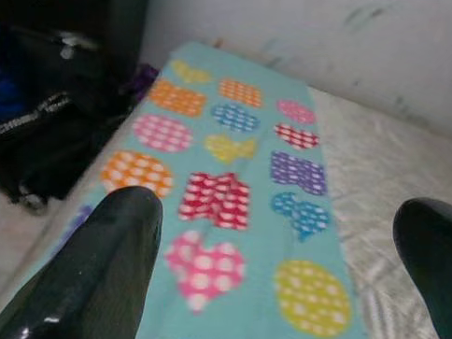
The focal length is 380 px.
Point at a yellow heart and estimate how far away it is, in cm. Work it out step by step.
Location: (222, 148)
Edges: (206, 146), (254, 153)
Apparent size = √((254 − 206)² + (153 − 146)²) = 49 px
Actual size ≈ 11.1 cm
Distance from the camera = focal length × actual size / apparent size = 380 × 11.1 / 49 = 86.1 cm
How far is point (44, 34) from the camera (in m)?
1.002
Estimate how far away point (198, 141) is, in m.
0.823
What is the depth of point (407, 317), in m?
0.624
